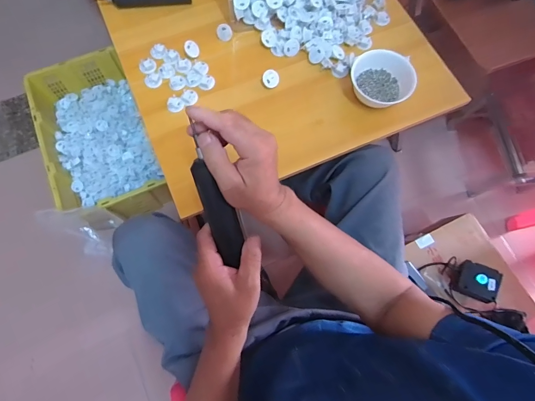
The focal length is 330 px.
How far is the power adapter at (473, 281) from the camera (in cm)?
74.3
